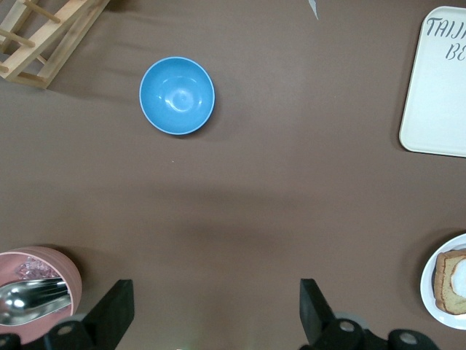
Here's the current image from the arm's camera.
> How far does the blue bowl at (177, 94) sit from the gripper fingertips? Roughly is fine.
17 inches
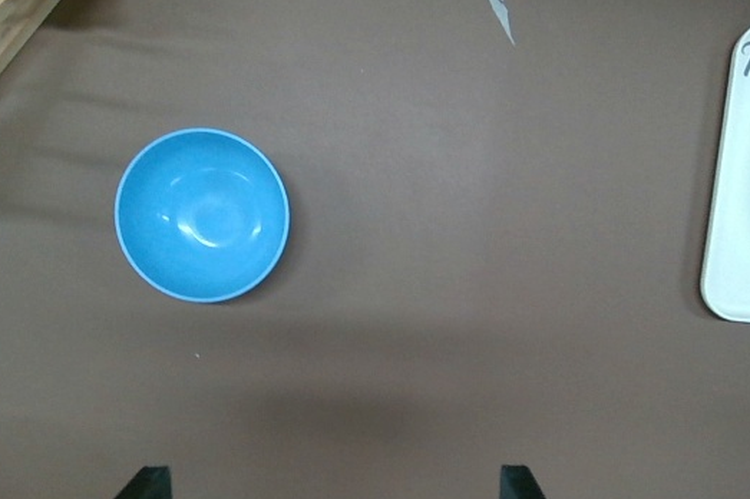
> How far does the blue bowl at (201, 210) sit from the gripper fingertips? Roughly is fine.
14 inches
